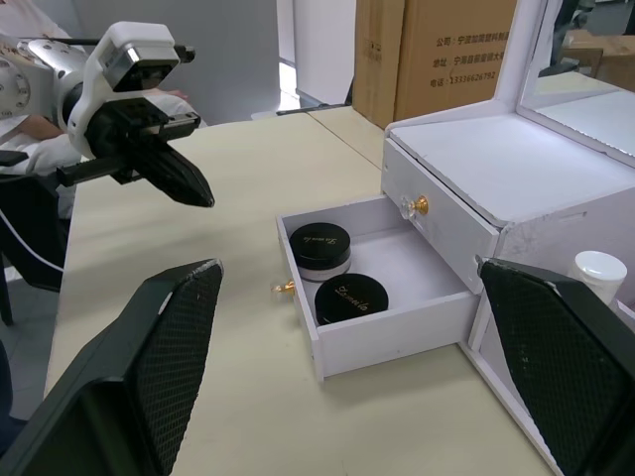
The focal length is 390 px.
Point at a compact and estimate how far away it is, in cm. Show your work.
Pixel: (349, 297)
Opposite edges: (315, 304), (383, 288)
Size in the image = √((383 − 315)² + (304 − 288)²) = 70 px
Physical size ≈ 5.0 cm
Depth = focal length × physical size / size in the image = 390 × 5.0 / 70 = 27.9 cm
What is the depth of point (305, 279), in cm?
32.3
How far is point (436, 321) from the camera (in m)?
0.258
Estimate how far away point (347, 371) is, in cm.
27.2
